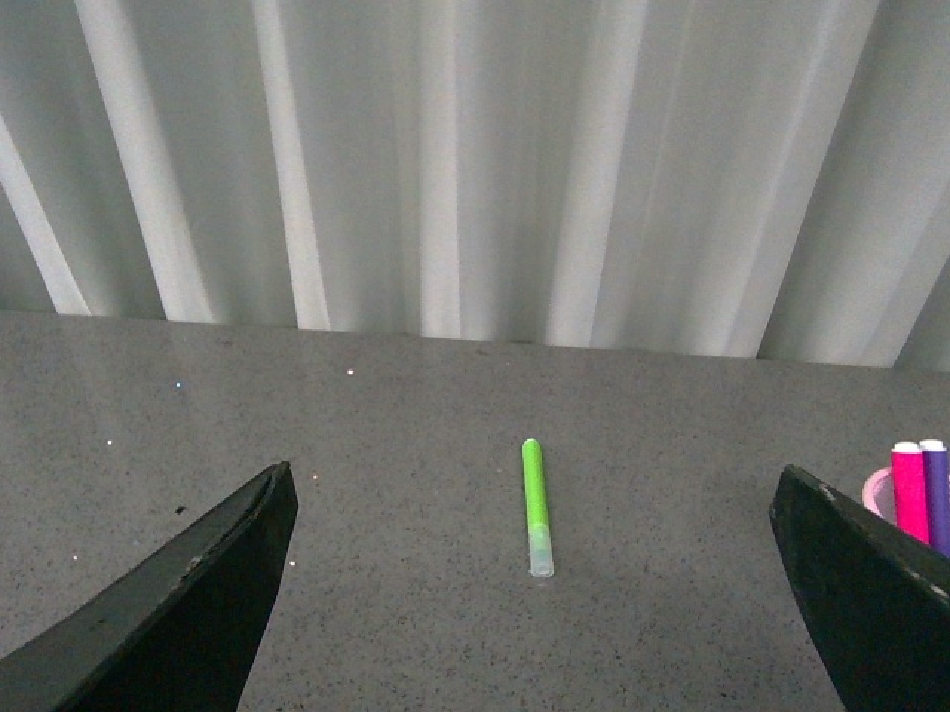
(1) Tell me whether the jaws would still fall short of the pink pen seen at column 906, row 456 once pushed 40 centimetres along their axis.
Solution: no
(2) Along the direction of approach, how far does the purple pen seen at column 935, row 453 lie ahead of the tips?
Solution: 20 centimetres
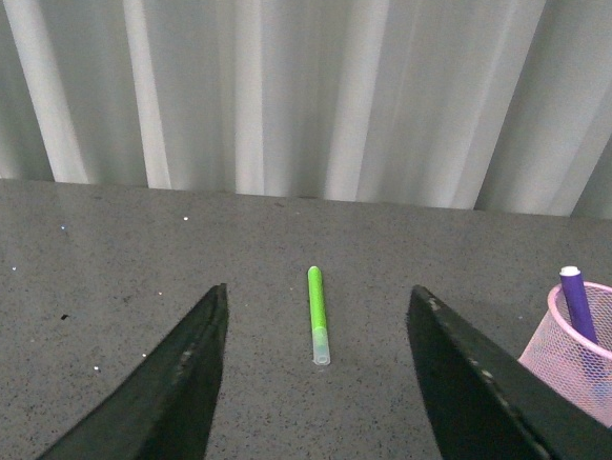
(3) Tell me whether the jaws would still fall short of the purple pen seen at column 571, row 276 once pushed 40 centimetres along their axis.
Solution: no
